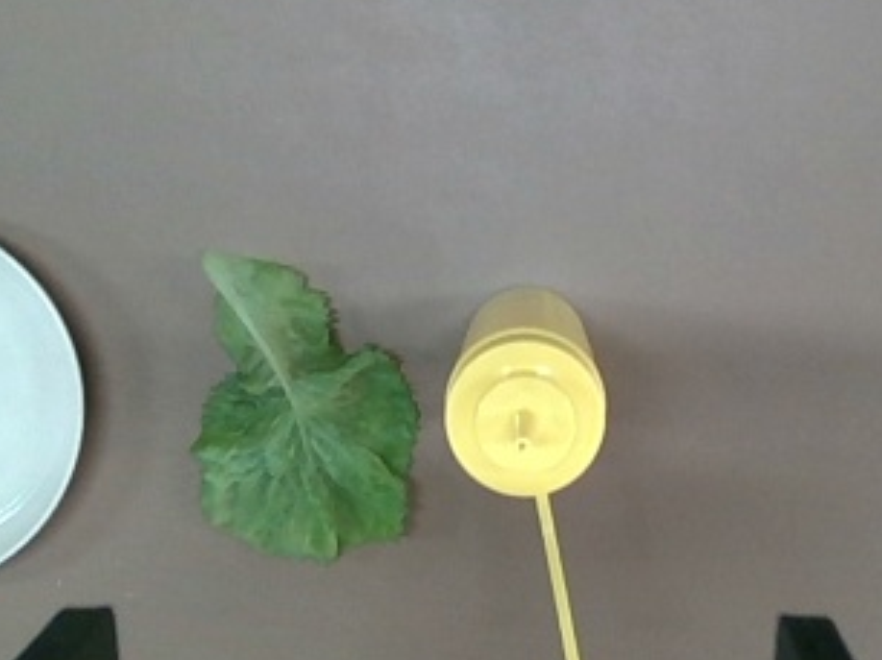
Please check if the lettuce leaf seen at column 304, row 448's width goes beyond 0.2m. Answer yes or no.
no
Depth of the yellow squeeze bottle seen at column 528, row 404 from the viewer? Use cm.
41cm
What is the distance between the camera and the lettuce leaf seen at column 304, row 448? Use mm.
573mm
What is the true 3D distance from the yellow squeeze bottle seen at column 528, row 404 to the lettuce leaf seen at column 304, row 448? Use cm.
20cm
